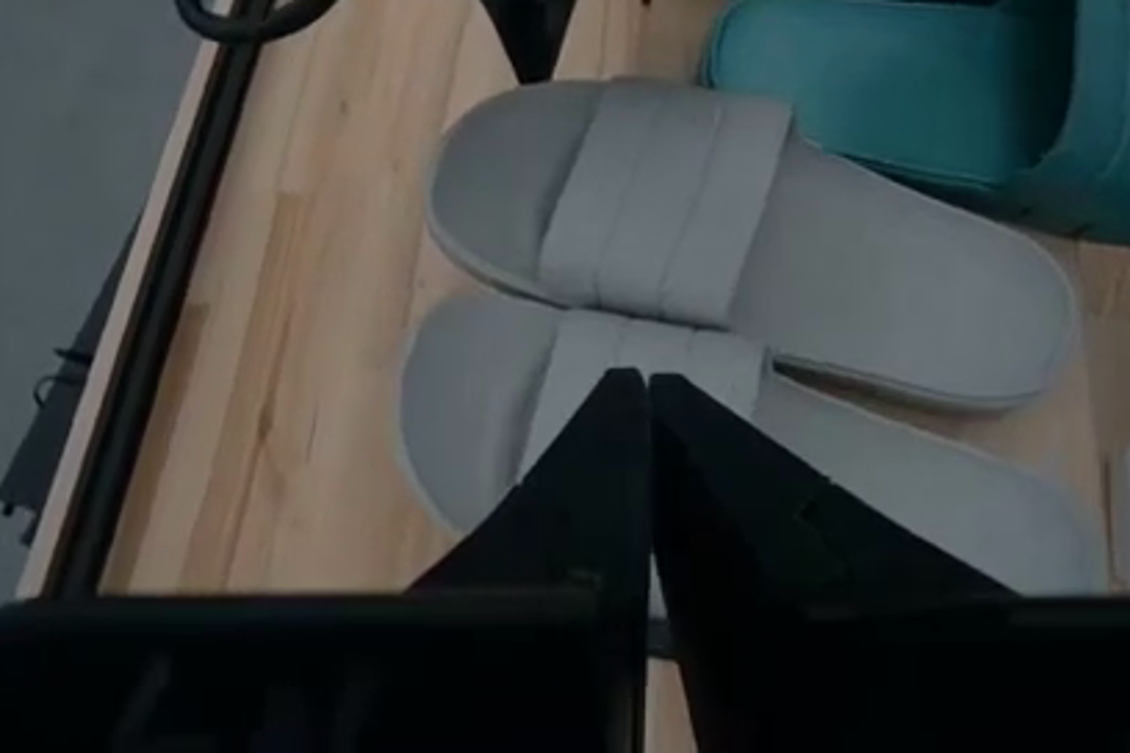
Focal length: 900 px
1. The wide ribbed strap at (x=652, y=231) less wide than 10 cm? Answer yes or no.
Yes.
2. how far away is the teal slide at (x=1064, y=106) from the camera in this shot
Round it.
Depth: 35 cm.
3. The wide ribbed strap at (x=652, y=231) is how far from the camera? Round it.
Somewhere near 32 cm.
